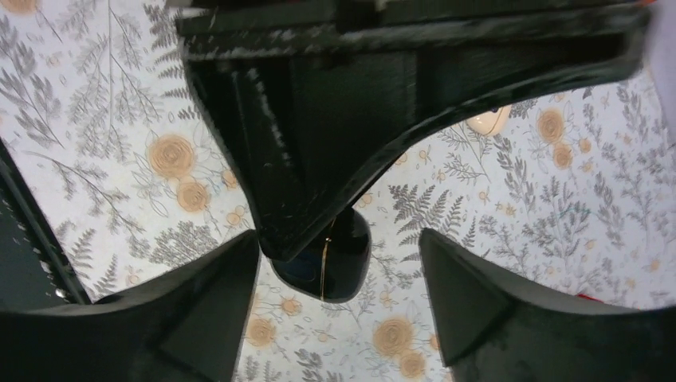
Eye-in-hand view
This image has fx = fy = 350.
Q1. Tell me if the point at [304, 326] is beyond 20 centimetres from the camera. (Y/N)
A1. Y.

